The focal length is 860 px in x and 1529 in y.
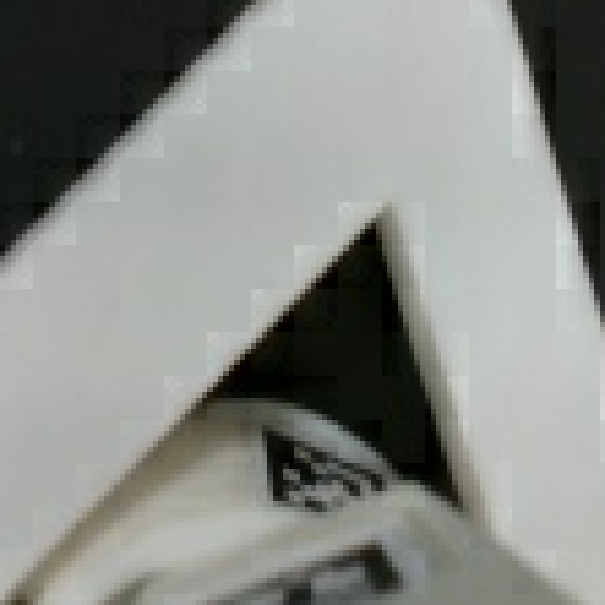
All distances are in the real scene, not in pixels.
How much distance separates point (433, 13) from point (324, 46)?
0.01 m

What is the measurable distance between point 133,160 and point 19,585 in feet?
0.11

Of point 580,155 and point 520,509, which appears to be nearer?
point 520,509

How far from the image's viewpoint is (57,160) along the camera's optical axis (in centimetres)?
13.1

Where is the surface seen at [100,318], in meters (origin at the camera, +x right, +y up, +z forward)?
(-0.025, -0.001, 0.106)

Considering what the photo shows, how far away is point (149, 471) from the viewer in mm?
119

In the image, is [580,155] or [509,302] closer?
[509,302]

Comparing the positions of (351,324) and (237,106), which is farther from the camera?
(351,324)

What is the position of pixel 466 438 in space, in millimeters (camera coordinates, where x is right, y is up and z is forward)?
(21, -10, 114)

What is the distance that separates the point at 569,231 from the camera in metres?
0.11

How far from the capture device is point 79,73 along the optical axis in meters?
0.13

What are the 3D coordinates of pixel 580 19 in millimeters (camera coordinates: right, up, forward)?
(45, 26, 138)

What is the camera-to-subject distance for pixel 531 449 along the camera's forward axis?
0.374 feet

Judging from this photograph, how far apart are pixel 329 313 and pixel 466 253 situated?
3.2cm

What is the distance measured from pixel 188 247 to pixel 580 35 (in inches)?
2.75

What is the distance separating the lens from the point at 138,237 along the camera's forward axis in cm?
10.5

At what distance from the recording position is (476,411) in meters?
0.11

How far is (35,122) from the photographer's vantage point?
13.0 cm

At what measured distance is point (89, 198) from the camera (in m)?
0.10

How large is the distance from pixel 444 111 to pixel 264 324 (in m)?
0.03

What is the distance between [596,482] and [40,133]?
0.09m
